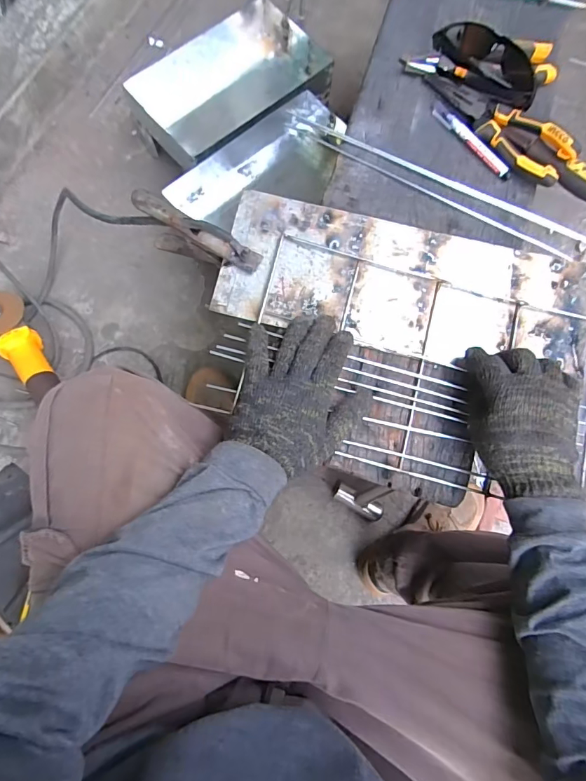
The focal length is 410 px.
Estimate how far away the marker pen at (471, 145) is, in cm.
51.8
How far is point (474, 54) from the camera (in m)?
0.484
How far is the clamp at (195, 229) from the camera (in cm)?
50.4
